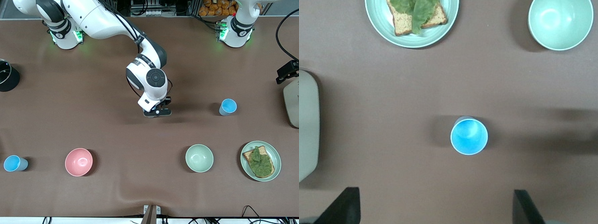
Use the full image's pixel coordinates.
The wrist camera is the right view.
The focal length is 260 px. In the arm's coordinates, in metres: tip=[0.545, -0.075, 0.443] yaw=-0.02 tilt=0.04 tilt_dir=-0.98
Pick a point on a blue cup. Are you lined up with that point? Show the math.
Blue cup: pixel (469, 135)
Going straight down, the gripper lands at: (444, 108)
Gap right in the image ≈ 0.057 m
Gap up in the image ≈ -0.063 m
Image right, in the arm's axes = (cos(yaw), sin(yaw)) = (cos(-0.02), sin(-0.02)) = (1.000, -0.020)
Image up, in the arm's axes = (-sin(yaw), cos(yaw)) = (0.020, 1.000)
Move = gap right × image right + gap up × image up = 0.057 × (1.000, -0.020) + (-0.063) × (0.020, 1.000) = (0.056, -0.064) m
Target = tip + move = (0.545, -0.075) + (0.056, -0.064) = (0.601, -0.139) m
Distance to move = √(0.056² + (-0.064)²) = 0.085 m
Lined up (within 0.02 m)? 0.085 ≥ 0.02, so no
